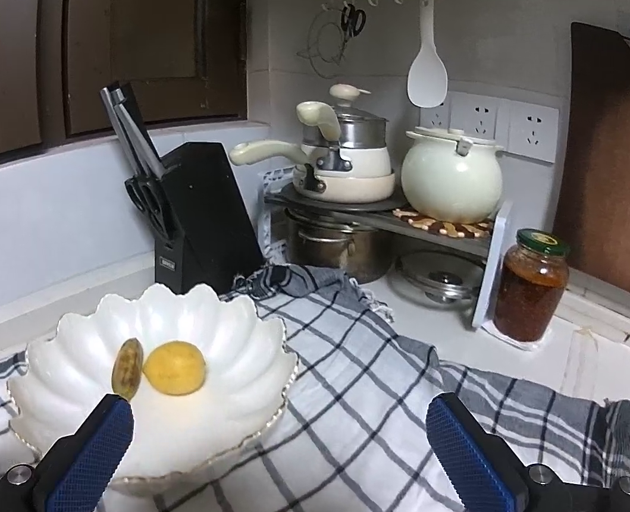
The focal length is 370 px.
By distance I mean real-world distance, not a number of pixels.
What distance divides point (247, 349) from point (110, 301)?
183 mm

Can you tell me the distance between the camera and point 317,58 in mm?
644

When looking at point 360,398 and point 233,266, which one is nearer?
point 360,398

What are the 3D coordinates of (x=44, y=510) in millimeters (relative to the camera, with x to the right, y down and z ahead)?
(-54, 51, 45)

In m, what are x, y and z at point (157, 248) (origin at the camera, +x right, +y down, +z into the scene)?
(-0.234, -0.014, 0.513)

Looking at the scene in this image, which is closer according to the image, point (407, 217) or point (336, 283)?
point (407, 217)

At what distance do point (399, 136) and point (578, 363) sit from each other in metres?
0.504

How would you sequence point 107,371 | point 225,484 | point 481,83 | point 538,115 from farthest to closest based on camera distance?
1. point 481,83
2. point 538,115
3. point 107,371
4. point 225,484

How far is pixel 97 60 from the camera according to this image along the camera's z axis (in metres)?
0.447

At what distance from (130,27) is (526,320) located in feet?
2.486

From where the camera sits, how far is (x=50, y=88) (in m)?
0.404

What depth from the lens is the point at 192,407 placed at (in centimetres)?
32.9

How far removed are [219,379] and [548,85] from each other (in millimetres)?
643

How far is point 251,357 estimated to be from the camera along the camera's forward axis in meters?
0.378

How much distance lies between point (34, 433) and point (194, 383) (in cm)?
16.7

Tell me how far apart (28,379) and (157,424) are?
0.475 feet

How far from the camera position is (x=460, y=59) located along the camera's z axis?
543 millimetres

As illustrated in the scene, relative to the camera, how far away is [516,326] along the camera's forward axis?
46.1 centimetres

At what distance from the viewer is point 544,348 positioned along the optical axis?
1.491 ft

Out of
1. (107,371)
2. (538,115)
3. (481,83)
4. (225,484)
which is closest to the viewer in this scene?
(225,484)

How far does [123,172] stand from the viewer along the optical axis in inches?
19.02

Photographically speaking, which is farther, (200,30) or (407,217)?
(200,30)

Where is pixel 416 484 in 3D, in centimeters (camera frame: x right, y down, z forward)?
(9.2, 19.2, 26.3)
